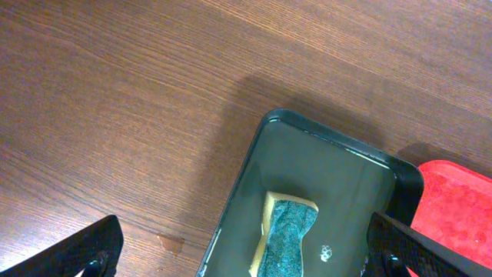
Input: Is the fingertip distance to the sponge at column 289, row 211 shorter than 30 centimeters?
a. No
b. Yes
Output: b.
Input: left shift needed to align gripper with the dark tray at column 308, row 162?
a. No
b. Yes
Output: a.
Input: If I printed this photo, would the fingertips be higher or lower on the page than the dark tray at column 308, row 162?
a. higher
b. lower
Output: b.
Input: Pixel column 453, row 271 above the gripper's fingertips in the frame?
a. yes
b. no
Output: b.
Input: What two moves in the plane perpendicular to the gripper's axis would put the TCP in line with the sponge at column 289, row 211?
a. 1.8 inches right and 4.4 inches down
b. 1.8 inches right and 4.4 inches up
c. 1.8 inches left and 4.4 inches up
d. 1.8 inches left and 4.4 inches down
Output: a.
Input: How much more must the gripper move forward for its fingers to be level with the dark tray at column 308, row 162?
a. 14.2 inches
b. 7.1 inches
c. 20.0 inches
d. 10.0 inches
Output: b.
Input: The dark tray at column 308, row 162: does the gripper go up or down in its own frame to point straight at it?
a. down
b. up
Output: a.
